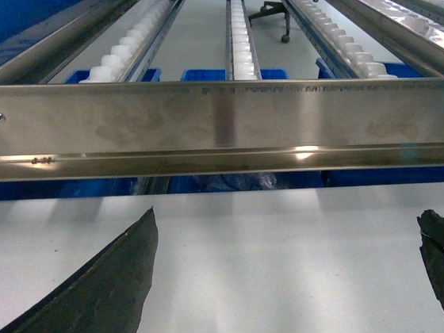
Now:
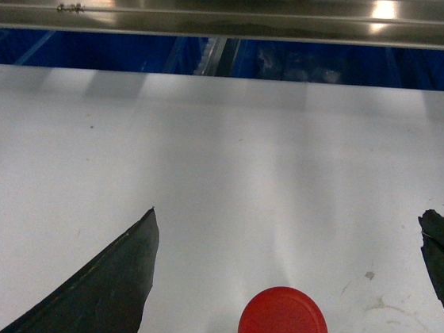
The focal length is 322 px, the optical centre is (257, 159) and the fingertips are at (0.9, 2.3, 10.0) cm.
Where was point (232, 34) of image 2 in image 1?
[170, 172]
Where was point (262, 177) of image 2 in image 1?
[202, 274]
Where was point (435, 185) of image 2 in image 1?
[330, 261]
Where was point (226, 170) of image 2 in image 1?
[174, 271]
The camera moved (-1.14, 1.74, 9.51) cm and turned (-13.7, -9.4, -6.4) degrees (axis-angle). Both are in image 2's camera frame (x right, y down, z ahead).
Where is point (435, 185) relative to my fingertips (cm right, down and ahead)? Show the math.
Same point in image 1: (330, 261)
Lens distortion: small
Without the rotation = (330, 261) rotated by (13.7, 9.4, 6.4) degrees = (375, 194)
Shift in x = 375 - 435 = -60 px
Pixels from centre = 375 - 257 = 118 px
Depth = (focal length * move right - pixels from centre * move ahead) / shift = (322 * (-1.14) - 118 * 9.51) / (-60) = (-367.08 - 1122.18) / (-60) = -1489.26 / (-60) = 24.8 cm
Right of the camera ~ 13.9 cm
Down from the camera ~ 2.1 cm
Offset = (right, down, depth) - fingertips = (13.9, 2.1, 24.8) - (0.9, 2.3, 10.0) = (13.0, -0.2, 14.8) cm
Would closing now pinch that exact spot? no
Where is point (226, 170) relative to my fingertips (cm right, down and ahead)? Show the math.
Same point in image 1: (174, 271)
Lens distortion: small, but the parallax is too slight for a reliable depth
Depth ~ 25.8 cm
Right of the camera = (x - centre x) * depth / focal length = (226 - 257) * 25.8 / 322 = -2.5 cm
Down from the camera = (y - centre y) * depth / focal length = (170 - 159) * 25.8 / 322 = 0.9 cm
Offset = (right, down, depth) - fingertips = (-2.5, 0.9, 25.8) - (0.9, 2.3, 10.0) = (-3.4, -1.4, 15.8) cm
Would closing now pinch that exact spot? no
